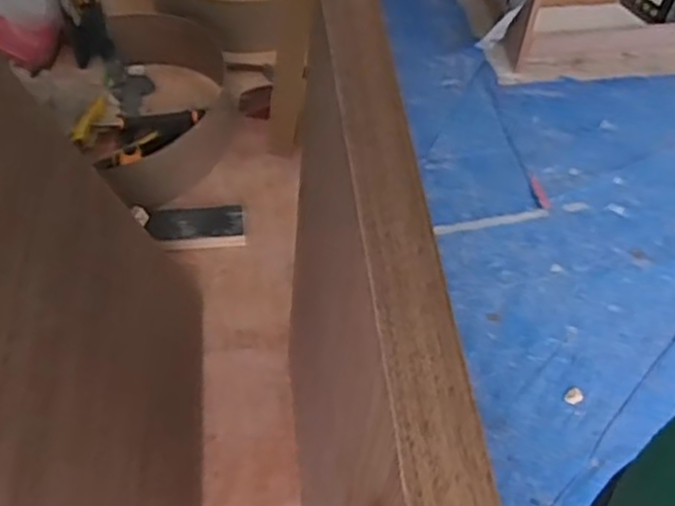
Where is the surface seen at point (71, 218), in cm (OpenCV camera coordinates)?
(-23.3, -2.6, 61.4)

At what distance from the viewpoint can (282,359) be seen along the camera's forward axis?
80.2 cm

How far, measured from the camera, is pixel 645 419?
1.433 meters

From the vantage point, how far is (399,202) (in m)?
0.299

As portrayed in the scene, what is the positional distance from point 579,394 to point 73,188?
3.873 feet

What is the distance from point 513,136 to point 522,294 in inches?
20.81

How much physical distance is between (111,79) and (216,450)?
2.229ft

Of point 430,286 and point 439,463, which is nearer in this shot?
point 439,463

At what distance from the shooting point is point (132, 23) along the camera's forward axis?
1.147 meters

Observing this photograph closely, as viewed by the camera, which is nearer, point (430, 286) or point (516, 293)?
point (430, 286)

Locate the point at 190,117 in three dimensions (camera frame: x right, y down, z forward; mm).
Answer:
(-212, -182, 1037)

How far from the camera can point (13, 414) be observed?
0.464 meters

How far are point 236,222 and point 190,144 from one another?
11.9cm

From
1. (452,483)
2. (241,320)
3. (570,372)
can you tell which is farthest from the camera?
(570,372)

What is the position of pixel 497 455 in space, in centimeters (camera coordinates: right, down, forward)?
(32.2, 41.4, 139.0)

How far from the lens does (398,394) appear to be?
23.5 cm

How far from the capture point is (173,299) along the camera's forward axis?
781 mm

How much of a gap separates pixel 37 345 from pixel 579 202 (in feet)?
5.179

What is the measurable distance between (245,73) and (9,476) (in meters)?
0.843

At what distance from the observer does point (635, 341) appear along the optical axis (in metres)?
1.572

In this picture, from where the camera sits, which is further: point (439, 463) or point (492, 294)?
point (492, 294)

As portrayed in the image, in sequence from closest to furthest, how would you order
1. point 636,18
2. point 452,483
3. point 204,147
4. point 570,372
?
point 452,483 → point 204,147 → point 570,372 → point 636,18

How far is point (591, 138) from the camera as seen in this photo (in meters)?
1.999
